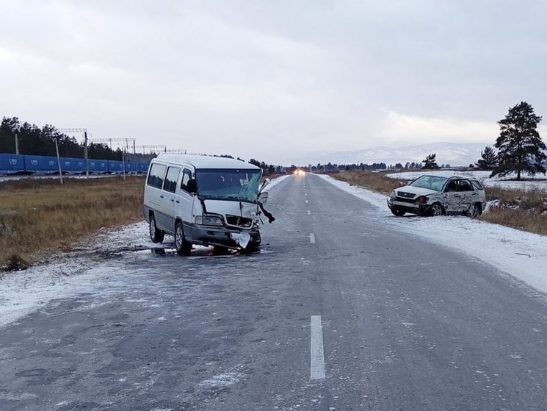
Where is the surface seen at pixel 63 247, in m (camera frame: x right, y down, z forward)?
(-5.54, 1.10, 13.81)

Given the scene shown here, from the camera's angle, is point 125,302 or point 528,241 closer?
point 125,302

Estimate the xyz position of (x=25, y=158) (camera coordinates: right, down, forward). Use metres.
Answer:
(-32.76, -6.20, 69.15)

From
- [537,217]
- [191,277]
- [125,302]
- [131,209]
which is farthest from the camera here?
[131,209]

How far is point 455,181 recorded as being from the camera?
21870 mm

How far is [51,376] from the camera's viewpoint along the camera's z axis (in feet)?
16.2

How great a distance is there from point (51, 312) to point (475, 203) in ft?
61.7

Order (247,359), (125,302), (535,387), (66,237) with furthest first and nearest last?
(66,237)
(125,302)
(247,359)
(535,387)

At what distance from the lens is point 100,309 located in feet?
24.5

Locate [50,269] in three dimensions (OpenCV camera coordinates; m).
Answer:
(-4.59, 1.31, 10.77)

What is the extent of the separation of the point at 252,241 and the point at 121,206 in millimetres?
14766

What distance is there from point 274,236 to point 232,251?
2873mm

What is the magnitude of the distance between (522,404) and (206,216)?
871cm

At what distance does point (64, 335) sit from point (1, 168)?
63.9 meters

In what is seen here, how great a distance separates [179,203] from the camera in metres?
12.8

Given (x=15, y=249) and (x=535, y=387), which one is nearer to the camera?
(x=535, y=387)

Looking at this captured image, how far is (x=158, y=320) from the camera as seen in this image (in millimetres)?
6810

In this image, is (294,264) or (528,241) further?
(528,241)

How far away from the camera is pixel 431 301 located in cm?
765

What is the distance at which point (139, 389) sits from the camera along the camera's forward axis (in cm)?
460

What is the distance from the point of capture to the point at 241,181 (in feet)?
42.9

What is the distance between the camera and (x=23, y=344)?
5939 millimetres

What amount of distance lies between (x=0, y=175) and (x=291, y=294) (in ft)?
214
